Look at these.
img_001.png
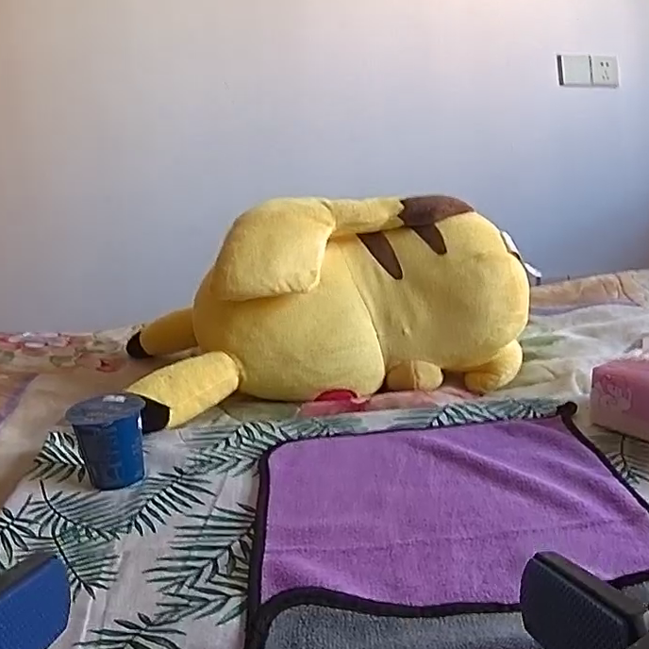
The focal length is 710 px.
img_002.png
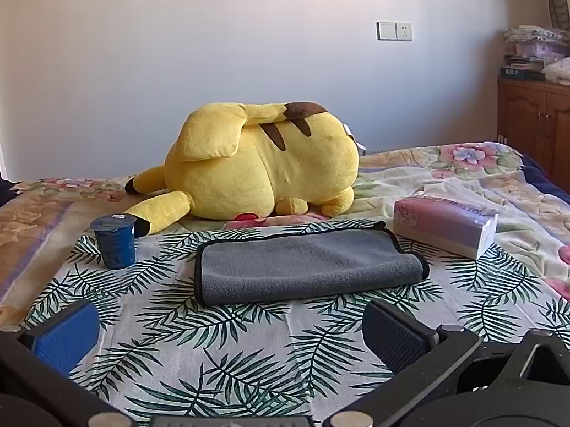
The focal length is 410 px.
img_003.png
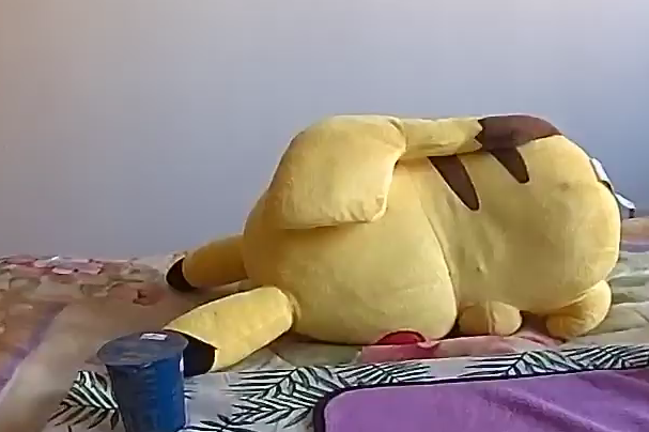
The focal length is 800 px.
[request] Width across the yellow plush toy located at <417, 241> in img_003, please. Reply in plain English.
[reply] I'd say 207 millimeters.
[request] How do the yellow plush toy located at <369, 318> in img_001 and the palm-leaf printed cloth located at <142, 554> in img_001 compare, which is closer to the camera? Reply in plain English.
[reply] Going with the palm-leaf printed cloth.
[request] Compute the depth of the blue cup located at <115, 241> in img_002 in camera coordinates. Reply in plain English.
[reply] That's 548 millimeters.
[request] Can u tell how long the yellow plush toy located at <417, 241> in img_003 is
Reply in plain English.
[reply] Best guess, 370 millimeters.
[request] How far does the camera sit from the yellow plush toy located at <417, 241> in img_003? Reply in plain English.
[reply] Roughly 744 millimeters from the viewpoint.
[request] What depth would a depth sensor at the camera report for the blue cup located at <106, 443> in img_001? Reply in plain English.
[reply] The blue cup located at <106, 443> in img_001 sits about 545 millimeters away.
